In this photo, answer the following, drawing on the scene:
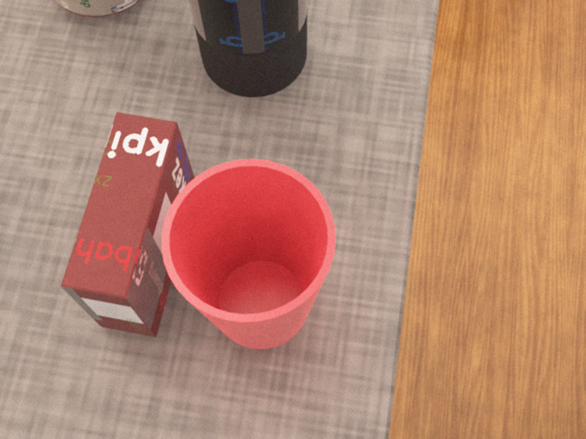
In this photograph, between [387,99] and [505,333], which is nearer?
[387,99]

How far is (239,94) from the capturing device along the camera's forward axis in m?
0.424

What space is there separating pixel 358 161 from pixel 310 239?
3.61 inches

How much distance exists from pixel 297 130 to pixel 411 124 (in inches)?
2.43

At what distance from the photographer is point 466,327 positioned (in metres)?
1.264

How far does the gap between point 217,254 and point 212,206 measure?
0.039m

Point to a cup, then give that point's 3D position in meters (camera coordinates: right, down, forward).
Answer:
[250, 249], at (-0.021, 0.014, 0.373)

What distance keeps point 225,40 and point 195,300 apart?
0.150 metres

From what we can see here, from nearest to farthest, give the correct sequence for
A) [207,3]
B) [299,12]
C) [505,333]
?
1. [207,3]
2. [299,12]
3. [505,333]

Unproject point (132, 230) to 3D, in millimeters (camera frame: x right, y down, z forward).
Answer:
(-67, 4, 323)

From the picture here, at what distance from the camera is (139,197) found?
328 mm

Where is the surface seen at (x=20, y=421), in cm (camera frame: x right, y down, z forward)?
(-12.8, 9.5, 36.2)

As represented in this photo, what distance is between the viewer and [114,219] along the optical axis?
325mm

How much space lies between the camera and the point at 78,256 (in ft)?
1.045

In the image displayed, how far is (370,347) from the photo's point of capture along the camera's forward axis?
37.2cm

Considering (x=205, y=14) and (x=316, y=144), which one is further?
(x=316, y=144)

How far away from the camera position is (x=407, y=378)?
1.234 m

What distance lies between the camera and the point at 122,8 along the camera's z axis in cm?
44.2
